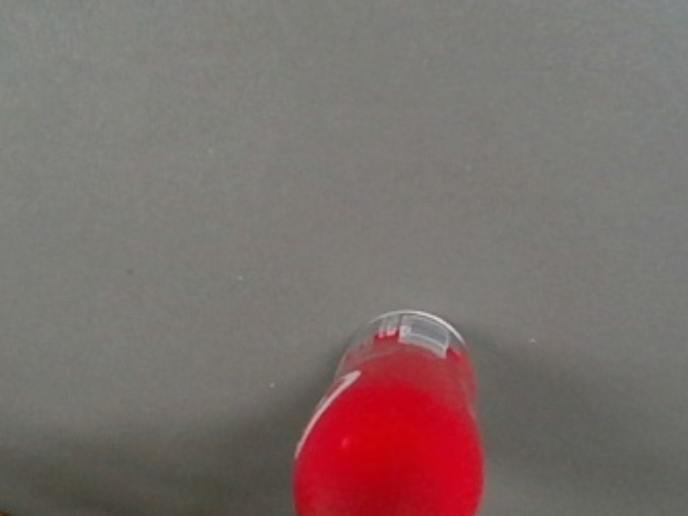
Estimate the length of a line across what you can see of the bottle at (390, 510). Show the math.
Actual span ≈ 4.4 cm
Edge pixels: (295, 506), (473, 515)
Span in the image = √((473 − 295)² + (515 − 506)²) = 178 px
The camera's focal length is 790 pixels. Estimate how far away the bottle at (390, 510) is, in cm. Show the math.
Depth = focal length × actual span ÷ span in the image = 790 × 4.4 ÷ 178 = 19.5 cm
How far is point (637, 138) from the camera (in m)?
0.298
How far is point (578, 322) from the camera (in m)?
0.314
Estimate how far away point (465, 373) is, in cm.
27.9
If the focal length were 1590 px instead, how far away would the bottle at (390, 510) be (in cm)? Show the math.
Depth = focal length × actual span ÷ span in the image = 1590 × 4.4 ÷ 178 = 39.3 cm
